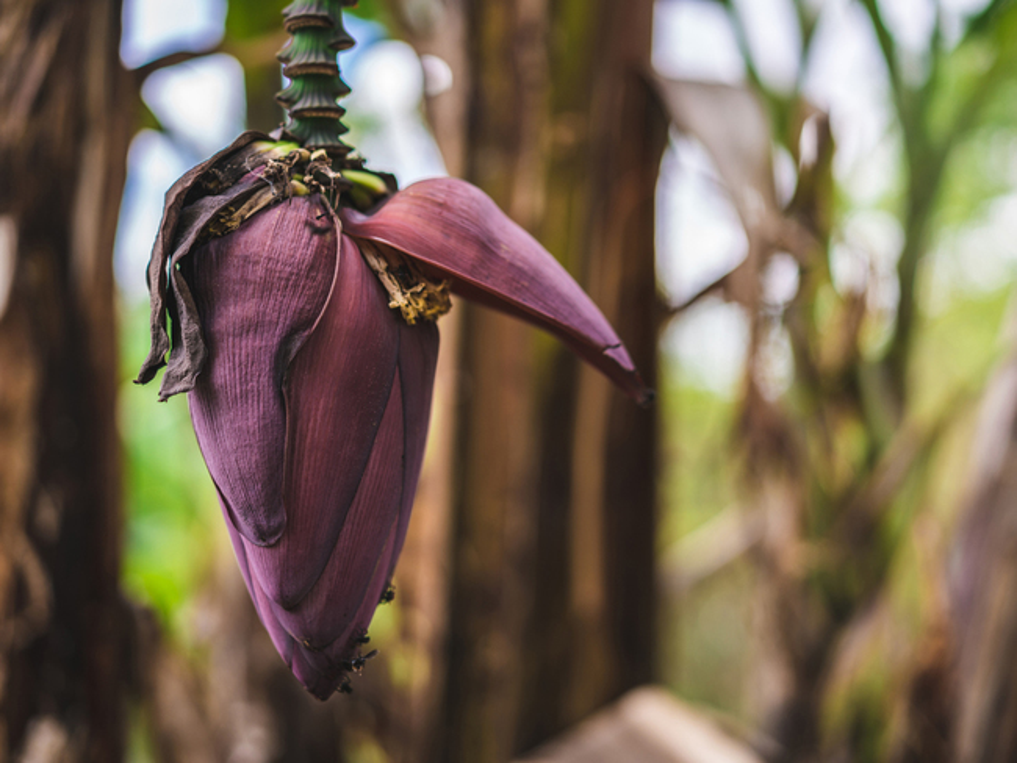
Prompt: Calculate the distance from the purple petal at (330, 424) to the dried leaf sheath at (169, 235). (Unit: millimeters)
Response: 95 mm

